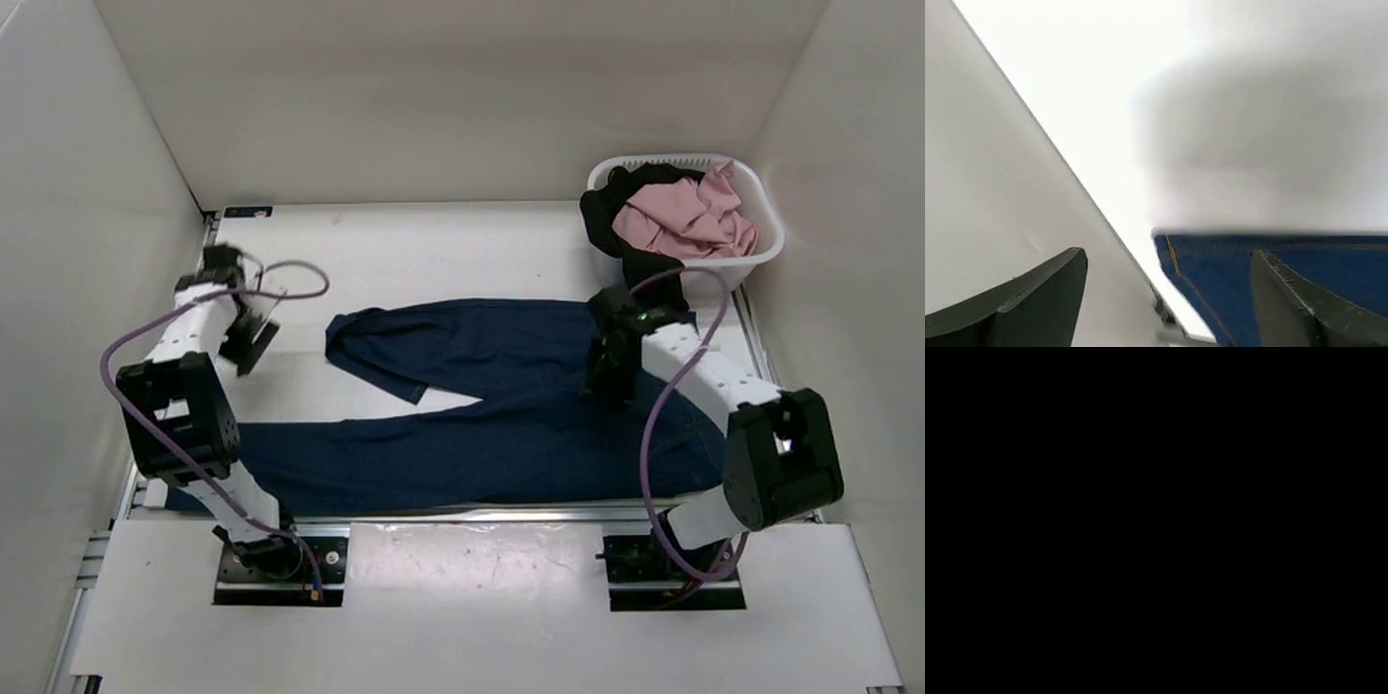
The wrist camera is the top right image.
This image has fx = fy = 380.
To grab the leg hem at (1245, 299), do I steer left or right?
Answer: Hmm, right.
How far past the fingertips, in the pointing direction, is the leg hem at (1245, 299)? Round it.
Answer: Around 0.05 meters to go.
